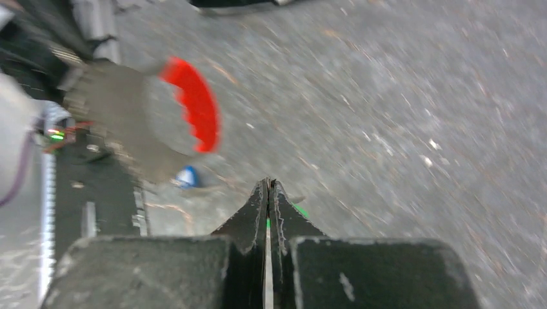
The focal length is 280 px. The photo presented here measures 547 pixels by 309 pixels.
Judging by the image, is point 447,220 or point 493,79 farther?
point 493,79

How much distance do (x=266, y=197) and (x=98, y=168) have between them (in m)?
0.35

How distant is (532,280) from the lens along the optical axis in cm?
25.1

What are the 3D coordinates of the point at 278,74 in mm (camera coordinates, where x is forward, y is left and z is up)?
(409, -9, 118)

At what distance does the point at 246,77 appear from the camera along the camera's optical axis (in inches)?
16.43

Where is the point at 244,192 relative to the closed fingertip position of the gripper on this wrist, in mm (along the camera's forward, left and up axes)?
(183, 31, -27)

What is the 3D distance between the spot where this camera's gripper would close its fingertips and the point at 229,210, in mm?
188

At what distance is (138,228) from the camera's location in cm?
33.2

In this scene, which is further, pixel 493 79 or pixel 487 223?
pixel 493 79

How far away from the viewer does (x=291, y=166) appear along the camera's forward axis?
339 mm

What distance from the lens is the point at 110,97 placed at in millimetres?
175

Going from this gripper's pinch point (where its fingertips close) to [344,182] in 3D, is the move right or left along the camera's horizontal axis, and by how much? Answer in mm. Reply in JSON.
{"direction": "right", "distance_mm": 85}

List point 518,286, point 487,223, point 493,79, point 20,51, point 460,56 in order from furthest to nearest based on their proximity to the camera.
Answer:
point 460,56 → point 493,79 → point 20,51 → point 487,223 → point 518,286

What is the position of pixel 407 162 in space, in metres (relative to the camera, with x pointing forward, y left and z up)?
(0.319, -0.155, -0.008)

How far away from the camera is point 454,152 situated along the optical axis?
0.32m

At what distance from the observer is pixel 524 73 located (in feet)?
1.15

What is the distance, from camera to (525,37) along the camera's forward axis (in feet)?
1.23

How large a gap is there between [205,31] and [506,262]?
1.674 ft

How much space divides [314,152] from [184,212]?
0.17m

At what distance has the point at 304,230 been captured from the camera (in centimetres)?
8.2

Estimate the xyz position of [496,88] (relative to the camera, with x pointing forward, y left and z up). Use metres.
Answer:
(0.346, -0.281, 0.084)

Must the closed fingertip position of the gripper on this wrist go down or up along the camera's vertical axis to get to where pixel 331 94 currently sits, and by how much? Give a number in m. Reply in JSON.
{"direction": "up", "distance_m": 0.100}

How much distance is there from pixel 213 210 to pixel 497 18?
47.7 cm

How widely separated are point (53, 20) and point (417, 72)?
38.9 centimetres

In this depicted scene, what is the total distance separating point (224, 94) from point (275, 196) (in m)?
0.32

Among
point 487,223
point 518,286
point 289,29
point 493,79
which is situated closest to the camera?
point 518,286

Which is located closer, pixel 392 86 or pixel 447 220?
pixel 447 220
